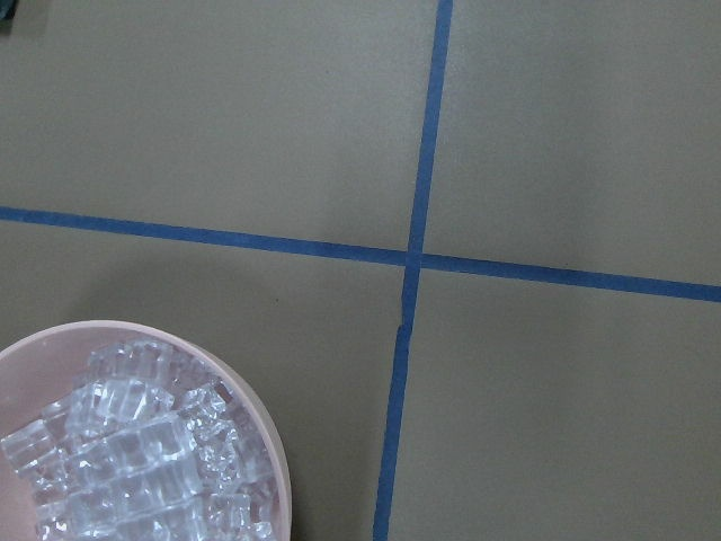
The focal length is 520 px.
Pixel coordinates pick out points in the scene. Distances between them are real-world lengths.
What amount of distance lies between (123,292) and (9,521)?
0.155m

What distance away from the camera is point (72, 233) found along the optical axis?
0.381 m

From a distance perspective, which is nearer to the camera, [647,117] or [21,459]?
[21,459]

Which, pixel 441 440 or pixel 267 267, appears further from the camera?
pixel 267 267

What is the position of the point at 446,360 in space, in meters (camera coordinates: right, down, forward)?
(0.056, 0.060, 0.345)

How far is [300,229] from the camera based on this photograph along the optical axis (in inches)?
14.30

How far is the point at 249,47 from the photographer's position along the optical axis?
379 mm

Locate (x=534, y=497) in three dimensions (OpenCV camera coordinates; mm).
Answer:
(110, 146, 332)

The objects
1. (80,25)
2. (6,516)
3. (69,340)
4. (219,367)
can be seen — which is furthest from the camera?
(80,25)

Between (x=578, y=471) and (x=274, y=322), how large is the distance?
0.722ft

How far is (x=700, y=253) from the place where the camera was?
1.098ft

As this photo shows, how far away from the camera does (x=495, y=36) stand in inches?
14.22

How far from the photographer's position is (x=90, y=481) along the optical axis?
11.99 inches

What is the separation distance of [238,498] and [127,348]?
10.8 centimetres

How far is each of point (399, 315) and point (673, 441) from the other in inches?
7.43

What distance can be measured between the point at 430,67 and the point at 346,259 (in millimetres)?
147

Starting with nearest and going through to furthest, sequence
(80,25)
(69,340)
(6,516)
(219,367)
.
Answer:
1. (219,367)
2. (69,340)
3. (6,516)
4. (80,25)

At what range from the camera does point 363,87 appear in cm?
36.8

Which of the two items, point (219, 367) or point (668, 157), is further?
point (668, 157)

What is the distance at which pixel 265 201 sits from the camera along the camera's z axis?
36.8 cm

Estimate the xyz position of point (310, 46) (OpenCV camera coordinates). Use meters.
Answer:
(-0.037, -0.160, 0.374)

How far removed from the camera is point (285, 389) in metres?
0.354

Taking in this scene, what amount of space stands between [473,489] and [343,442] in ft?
0.294
